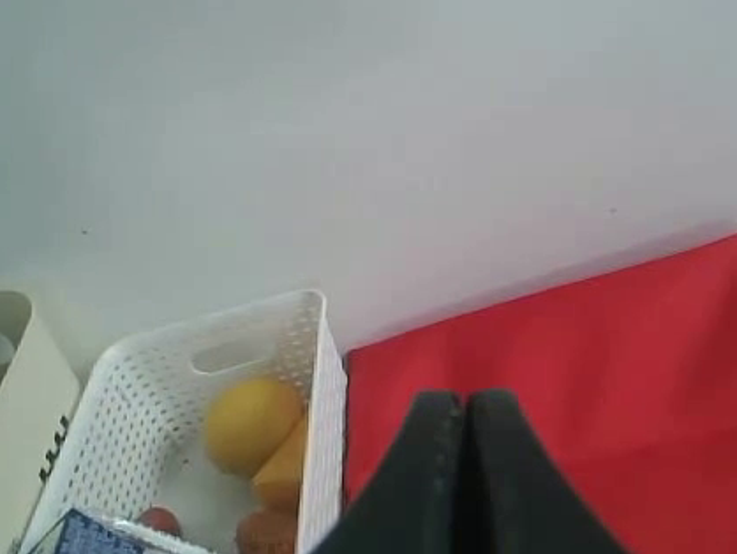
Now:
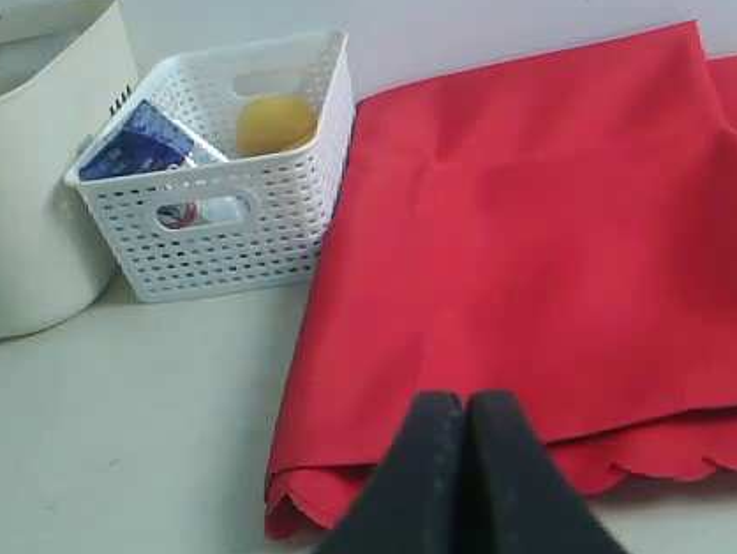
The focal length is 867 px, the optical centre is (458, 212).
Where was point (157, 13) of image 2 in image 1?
[90, 295]
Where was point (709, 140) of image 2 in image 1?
out of view
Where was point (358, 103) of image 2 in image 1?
[349, 361]
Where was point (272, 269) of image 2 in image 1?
out of view
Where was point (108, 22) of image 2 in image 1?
[24, 356]
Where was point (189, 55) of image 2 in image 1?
[137, 337]
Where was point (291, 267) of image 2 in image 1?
out of view
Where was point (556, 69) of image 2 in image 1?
[587, 310]
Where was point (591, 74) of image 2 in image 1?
[633, 318]
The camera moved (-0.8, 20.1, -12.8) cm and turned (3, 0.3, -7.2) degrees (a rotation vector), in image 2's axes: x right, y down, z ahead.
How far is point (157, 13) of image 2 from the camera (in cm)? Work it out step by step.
In image 1: (90, 295)
Lens distortion: small
With the camera's turn undone = (90, 295) rotated by (-3, -0.3, 7.2) degrees = (72, 294)
Shift in y = 294 - 13 = 281 px
Pixels from centre = 294 - 212 = 82 px
Depth = (focal length · move down - pixels from centre · move ahead) / shift = (867 · 20.1 - 82 · (-12.8)) / 281 = (17426.7 - (-1049.6)) / 281 = 18476.3 / 281 = 65.8 cm
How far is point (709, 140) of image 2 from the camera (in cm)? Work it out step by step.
In image 1: out of view, so can't triangulate
Estimated depth ≈ 55.5 cm
